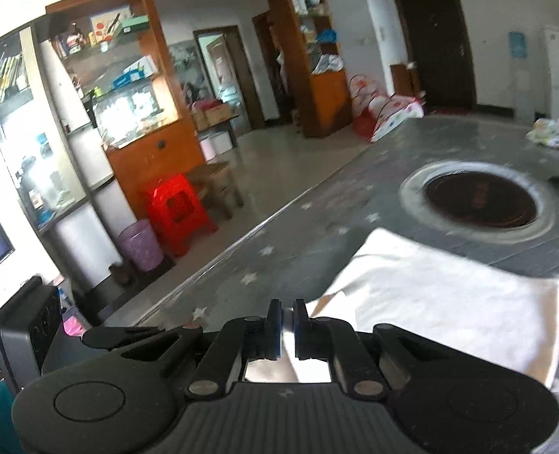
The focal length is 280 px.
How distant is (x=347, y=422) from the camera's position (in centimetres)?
4.2

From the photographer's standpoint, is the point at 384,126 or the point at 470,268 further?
the point at 384,126

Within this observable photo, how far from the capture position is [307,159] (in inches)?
111.30

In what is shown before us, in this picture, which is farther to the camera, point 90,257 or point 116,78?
point 116,78

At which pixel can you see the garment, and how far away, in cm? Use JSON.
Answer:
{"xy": [456, 301], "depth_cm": 25.3}

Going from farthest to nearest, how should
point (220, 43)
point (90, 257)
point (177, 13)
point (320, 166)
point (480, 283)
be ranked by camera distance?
point (220, 43) → point (177, 13) → point (320, 166) → point (90, 257) → point (480, 283)

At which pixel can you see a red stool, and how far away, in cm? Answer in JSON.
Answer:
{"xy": [177, 211], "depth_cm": 180.8}

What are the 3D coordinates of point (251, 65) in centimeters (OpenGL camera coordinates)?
(-49.3, 277.9, -422.4)

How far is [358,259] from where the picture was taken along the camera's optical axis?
0.348m

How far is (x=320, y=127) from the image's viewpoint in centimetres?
329.7

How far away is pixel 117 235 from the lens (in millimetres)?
1660

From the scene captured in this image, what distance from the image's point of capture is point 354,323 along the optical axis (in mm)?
274

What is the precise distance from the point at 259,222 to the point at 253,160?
1.558 m

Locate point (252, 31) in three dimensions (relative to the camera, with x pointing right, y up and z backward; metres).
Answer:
(-0.472, 3.260, -3.830)

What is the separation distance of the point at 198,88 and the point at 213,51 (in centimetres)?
78.6

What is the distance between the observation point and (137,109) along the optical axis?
182.3 cm

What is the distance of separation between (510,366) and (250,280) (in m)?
0.344

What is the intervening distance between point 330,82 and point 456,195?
3.342 meters

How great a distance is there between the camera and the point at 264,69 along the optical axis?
162.52 inches
